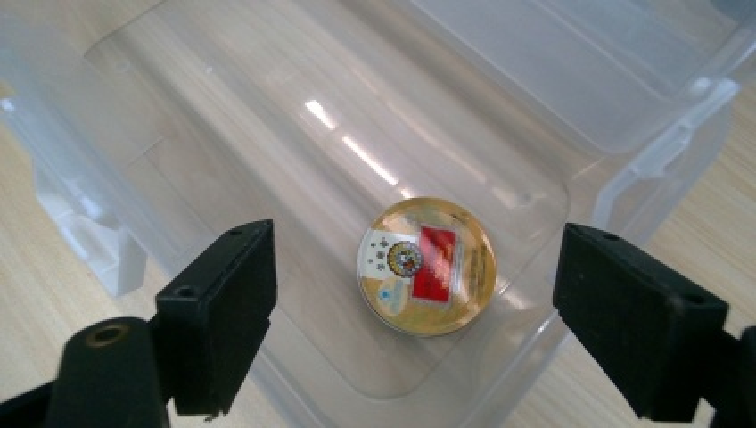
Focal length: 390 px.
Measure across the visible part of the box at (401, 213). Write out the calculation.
Actual size ≈ 33.0 cm
Opposite edges: (50, 213), (667, 213)
Size in the image = 667 - 50 = 617 px
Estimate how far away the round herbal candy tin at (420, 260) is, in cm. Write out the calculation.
Actual size ≈ 7.0 cm
Opposite edges: (378, 218), (475, 315)
Size in the image = sqrt((475 - 378)^2 + (315 - 218)^2) = 137 px
Distance from the camera = focal length * actual size / size in the image = 390 * 7.0 / 137 = 19.9 cm
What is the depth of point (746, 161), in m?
0.249
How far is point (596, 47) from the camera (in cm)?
27.2
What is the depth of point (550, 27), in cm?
27.7
